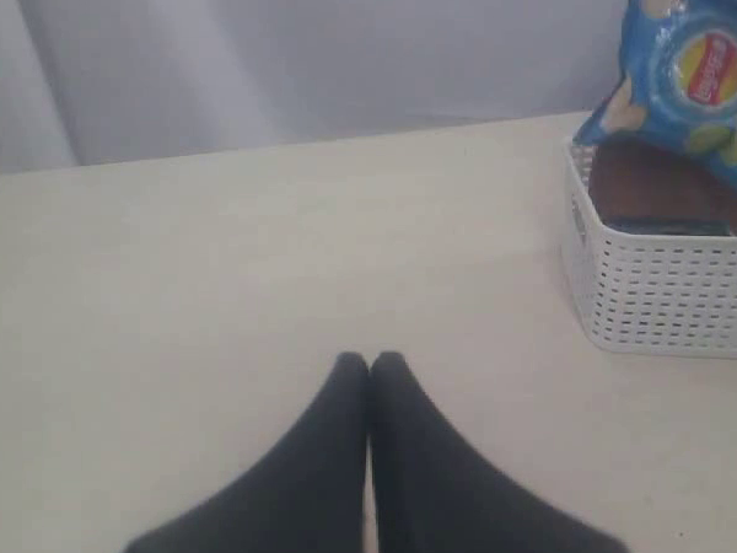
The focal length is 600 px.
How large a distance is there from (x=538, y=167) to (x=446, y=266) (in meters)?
0.198

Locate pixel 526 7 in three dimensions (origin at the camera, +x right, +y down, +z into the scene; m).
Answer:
(0.180, -0.306, 0.679)

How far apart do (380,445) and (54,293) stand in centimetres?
44.3

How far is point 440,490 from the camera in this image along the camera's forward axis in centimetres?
6.8

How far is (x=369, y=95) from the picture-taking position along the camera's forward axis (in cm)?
70.2

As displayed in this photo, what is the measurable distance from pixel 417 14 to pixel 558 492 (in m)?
0.530

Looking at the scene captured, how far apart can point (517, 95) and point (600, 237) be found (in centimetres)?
44.3

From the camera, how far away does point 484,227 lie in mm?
512

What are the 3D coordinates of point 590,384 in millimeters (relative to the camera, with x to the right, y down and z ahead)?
(132, 64, 366)

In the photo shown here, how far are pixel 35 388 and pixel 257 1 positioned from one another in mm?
434

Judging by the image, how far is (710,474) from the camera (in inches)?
12.34

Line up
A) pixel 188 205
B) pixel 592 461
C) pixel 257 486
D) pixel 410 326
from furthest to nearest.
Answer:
pixel 188 205
pixel 410 326
pixel 592 461
pixel 257 486

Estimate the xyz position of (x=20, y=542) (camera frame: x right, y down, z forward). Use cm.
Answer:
(-16.6, 12.6, 29.8)

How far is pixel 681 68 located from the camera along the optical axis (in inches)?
12.73

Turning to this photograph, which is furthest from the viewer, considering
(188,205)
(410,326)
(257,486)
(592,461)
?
(188,205)

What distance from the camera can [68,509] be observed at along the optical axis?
12.27 inches

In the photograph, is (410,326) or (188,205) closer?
(410,326)

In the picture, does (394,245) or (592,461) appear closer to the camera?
(592,461)

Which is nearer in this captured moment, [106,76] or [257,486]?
[257,486]

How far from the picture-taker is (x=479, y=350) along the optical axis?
391 millimetres

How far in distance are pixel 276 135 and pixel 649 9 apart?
1.529 feet

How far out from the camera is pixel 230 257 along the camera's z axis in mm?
490

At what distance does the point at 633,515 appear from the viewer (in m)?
0.297
